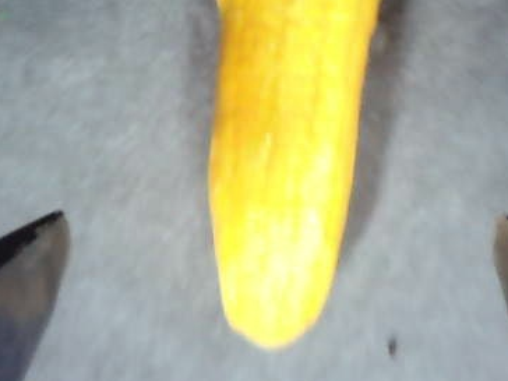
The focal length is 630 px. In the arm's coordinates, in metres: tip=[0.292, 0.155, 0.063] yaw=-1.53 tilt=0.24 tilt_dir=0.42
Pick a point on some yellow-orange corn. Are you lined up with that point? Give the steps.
Yellow-orange corn: at (295, 76)
Where the gripper would land: (299, 204)
Error right in the image: about -0.002 m
Error up in the image: about 0.031 m
Image right, in the arm's axes = (cos(yaw), sin(yaw)) = (cos(-1.53), sin(-1.53)) = (0.041, -0.999)
Image up, in the arm's axes = (-sin(yaw), cos(yaw)) = (0.999, 0.041)
Move = error right * image right + error up * image up = -0.002 * (0.041, -0.999) + 0.031 * (0.999, 0.041) = (0.031, 0.003) m
New position = tip + move = (0.292, 0.155) + (0.031, 0.003) = (0.323, 0.158) m
Length of the move = sqrt(0.031^2 + 0.003^2) = 0.031 m
Lined up (within 0.02 m)? 0.031 >= 0.02, so no
